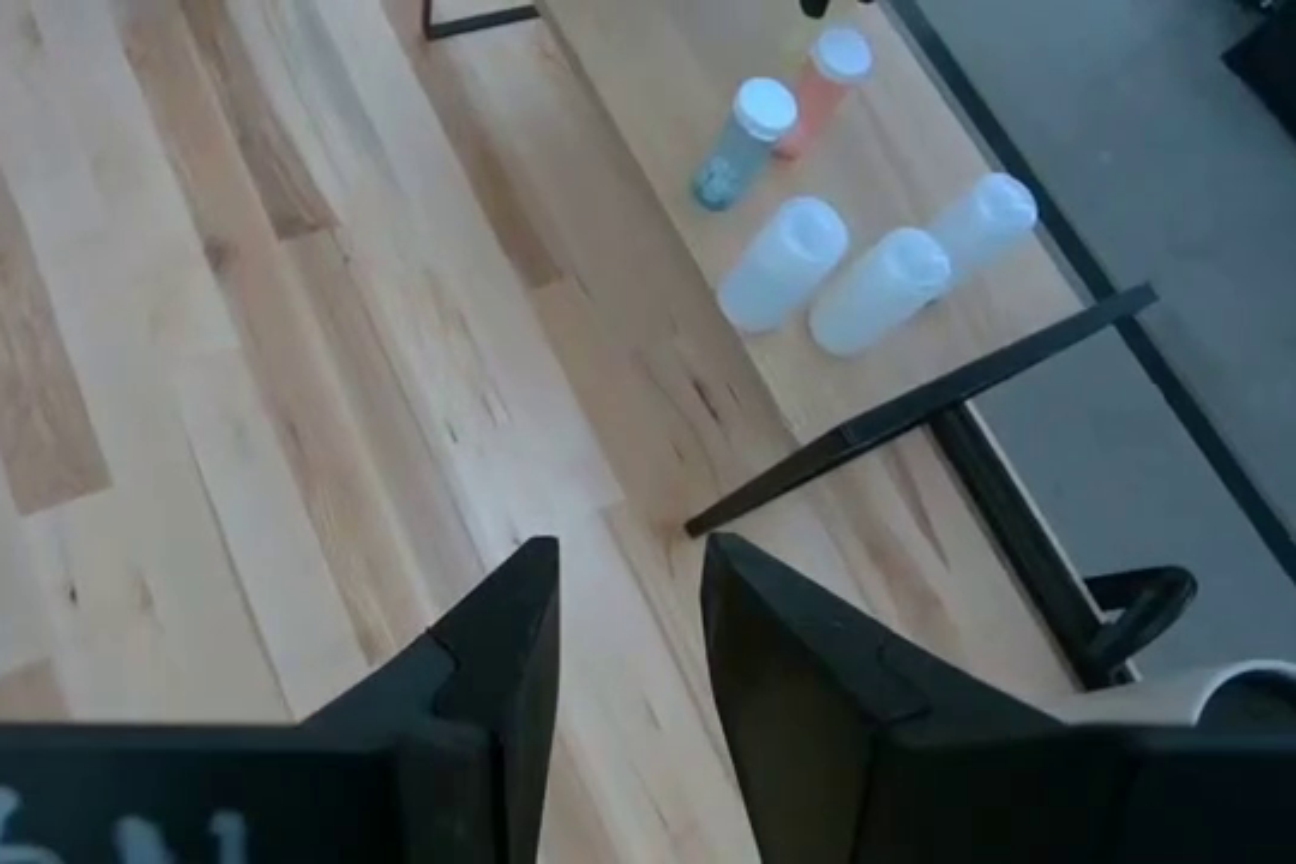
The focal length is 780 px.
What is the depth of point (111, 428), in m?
0.430
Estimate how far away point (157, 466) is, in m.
0.429
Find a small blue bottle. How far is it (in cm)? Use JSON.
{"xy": [759, 121], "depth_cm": 32.4}
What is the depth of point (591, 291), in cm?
52.6
